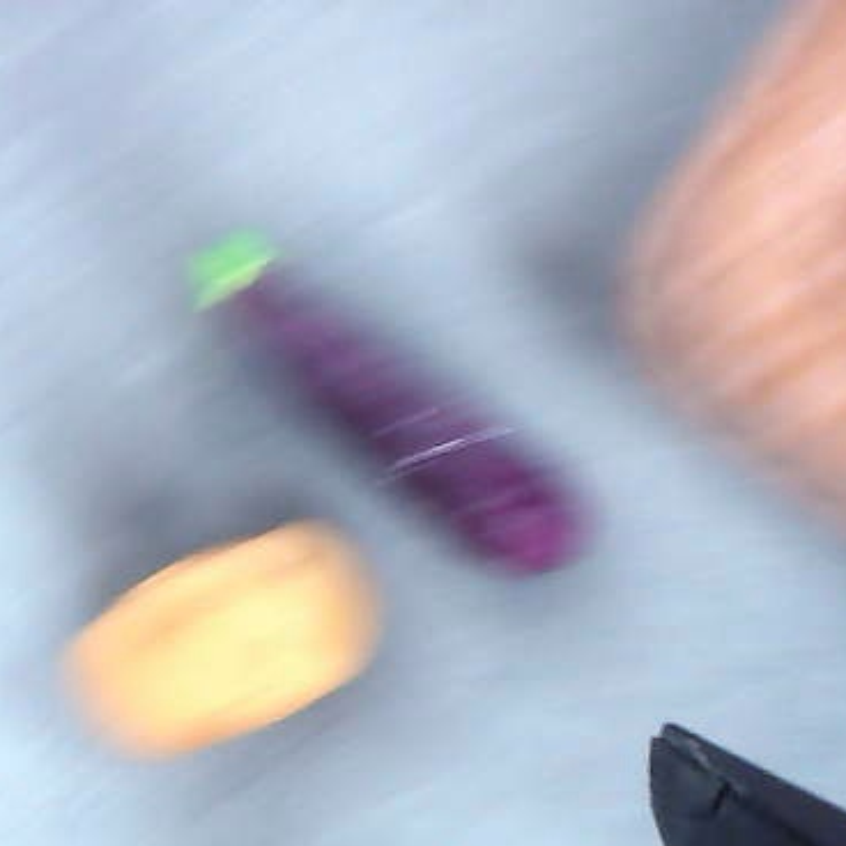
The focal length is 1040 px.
Current distance from fingertips to the dark purple vegetable at column 447, row 454?
A: 20.4 cm
B: 9.8 cm
C: 42.3 cm
A
Please say whether the yellow vegetable at column 242, row 633 lies to the right of the robot's hand.
A: No
B: Yes
A
what's the forward distance to the yellow vegetable at column 242, row 633 from the fingertips along the tool axis
A: 16.2 cm
B: 2.2 cm
C: 4.2 cm
D: 8.3 cm
A
